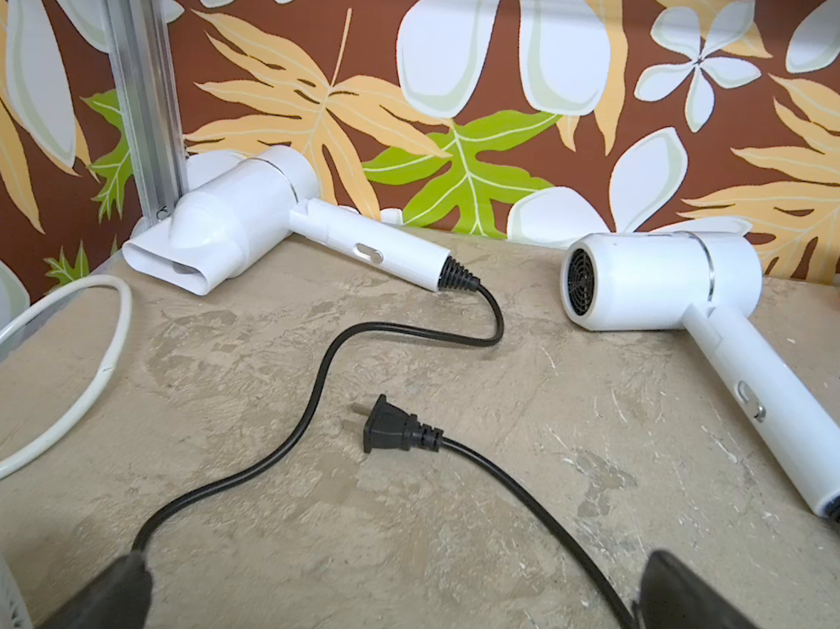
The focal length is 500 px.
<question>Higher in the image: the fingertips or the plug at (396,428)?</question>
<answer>the plug at (396,428)</answer>
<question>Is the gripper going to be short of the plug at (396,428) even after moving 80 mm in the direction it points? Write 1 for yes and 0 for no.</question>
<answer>1</answer>
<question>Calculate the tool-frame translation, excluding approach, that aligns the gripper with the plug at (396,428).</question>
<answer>1 mm to the left; 86 mm down</answer>
